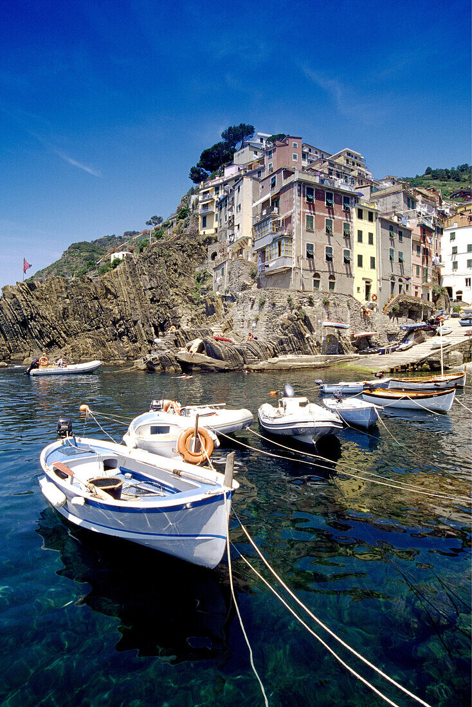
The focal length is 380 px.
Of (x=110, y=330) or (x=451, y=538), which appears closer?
(x=451, y=538)

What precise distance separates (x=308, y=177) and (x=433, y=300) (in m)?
27.9

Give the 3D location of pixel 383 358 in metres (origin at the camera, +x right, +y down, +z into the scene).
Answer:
(14.15, 0.52, 36.41)

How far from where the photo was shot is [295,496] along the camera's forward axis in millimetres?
9242

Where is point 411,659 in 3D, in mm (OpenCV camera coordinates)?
(2156, 3770, 4672)

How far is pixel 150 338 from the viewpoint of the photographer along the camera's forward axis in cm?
5600

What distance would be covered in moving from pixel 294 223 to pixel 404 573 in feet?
142

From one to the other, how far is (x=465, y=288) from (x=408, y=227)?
14011mm

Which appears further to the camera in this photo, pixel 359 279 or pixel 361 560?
pixel 359 279

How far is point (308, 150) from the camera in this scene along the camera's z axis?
241 ft

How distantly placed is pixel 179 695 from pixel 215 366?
3523cm

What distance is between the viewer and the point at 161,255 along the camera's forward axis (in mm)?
63594

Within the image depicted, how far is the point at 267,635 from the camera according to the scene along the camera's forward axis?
16.6 feet

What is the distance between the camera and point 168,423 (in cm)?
1219

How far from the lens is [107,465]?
941 cm

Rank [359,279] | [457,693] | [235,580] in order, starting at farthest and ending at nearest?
[359,279] > [235,580] > [457,693]

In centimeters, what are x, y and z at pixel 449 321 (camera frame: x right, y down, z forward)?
(2442, -372, 4350)

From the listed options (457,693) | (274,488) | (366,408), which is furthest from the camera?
(366,408)

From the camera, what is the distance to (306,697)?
13.9 ft

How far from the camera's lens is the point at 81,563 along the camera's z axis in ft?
21.8

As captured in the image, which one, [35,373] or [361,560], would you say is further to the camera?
[35,373]

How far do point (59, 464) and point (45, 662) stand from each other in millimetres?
4120

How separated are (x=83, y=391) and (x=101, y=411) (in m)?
7.93
